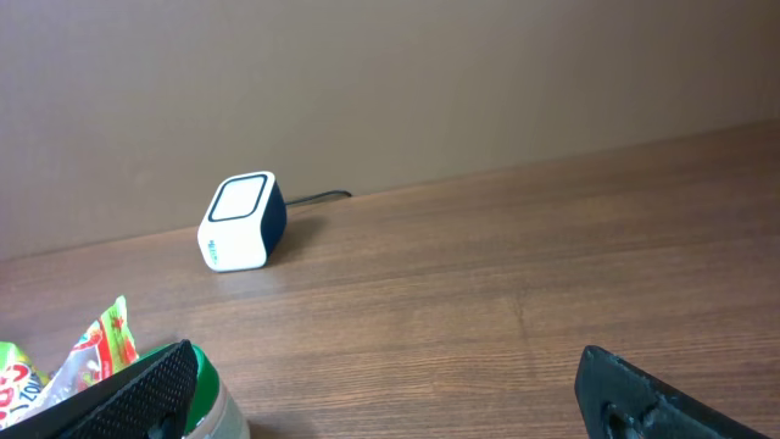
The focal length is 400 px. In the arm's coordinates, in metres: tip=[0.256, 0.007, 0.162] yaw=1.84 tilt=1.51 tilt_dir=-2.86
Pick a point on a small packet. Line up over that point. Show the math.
Small packet: pixel (22, 382)
Going straight down, the gripper lands: below the picture
Error right in the picture ≈ -0.338 m
Error up in the picture ≈ 0.154 m
Picture right, in the arm's axes = (cos(yaw), sin(yaw)) = (cos(1.84), sin(1.84)) = (-0.266, 0.964)
Picture up, in the arm's axes = (-sin(yaw), cos(yaw)) = (-0.964, -0.266)
Move = error right × picture right + error up × picture up = -0.338 × (-0.266, 0.964) + 0.154 × (-0.964, -0.266) = (-0.059, -0.367) m
Target = tip + move = (0.256, 0.007) + (-0.059, -0.367) = (0.197, -0.360) m
Distance to move = √((-0.059)² + (-0.367)²) = 0.372 m
Lined up before the move (within 0.02 m)? 0.372 ≥ 0.02, so no
